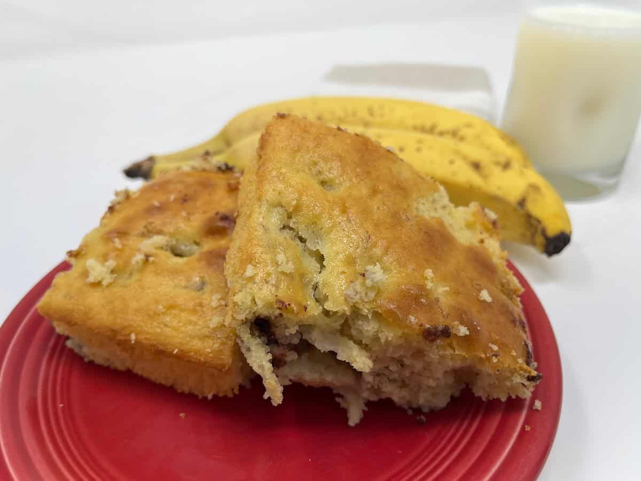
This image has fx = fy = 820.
1. What's the grasp width for the square slice of bread at 368,279, in mm? Just the number.
73
